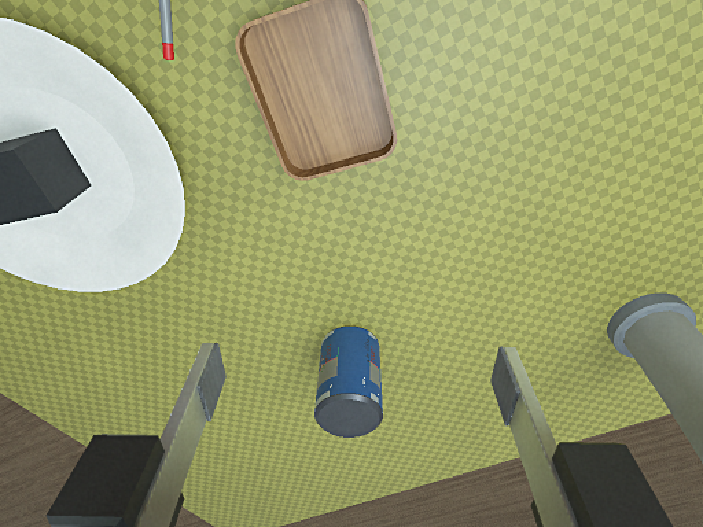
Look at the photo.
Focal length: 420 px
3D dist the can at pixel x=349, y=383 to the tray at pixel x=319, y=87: 29.1 cm
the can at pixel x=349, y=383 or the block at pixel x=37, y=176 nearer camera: the block
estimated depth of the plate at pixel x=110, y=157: 40.2 cm
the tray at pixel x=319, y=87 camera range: 36.5 cm
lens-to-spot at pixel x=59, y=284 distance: 46.5 cm
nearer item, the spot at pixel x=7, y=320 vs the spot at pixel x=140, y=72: the spot at pixel x=140, y=72
